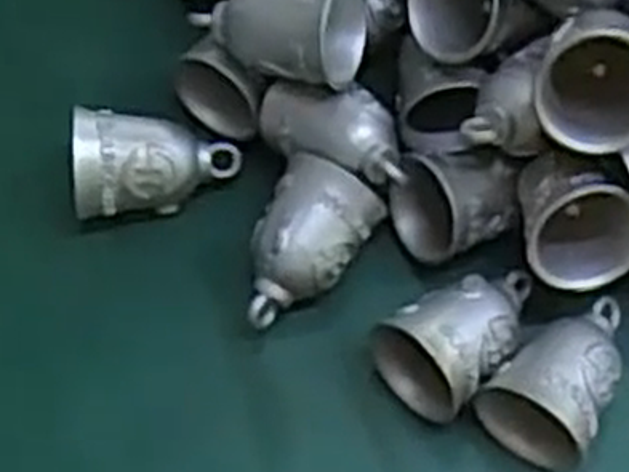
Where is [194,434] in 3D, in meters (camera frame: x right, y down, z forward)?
(-0.026, 0.043, 0.271)

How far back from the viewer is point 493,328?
0.844ft

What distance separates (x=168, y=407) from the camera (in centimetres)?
27.4

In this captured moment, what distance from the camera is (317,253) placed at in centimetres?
26.8

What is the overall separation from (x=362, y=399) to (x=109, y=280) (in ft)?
0.21

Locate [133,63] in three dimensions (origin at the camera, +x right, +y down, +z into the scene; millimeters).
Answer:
(-45, -43, 309)

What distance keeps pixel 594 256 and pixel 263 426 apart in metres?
0.08

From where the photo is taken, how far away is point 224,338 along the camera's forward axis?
10.99 inches

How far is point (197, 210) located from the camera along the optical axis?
0.951 feet

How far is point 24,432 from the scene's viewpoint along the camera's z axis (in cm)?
27.2

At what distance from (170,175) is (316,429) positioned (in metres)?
0.07

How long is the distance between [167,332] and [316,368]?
0.04m

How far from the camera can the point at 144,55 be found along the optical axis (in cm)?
30.9

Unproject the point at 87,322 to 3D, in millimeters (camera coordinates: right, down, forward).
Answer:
(-52, 20, 283)

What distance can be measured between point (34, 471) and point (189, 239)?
0.206 feet

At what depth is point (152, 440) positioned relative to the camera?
0.888 feet

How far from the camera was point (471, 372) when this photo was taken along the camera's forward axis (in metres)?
0.25

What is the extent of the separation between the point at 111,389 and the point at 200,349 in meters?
0.02
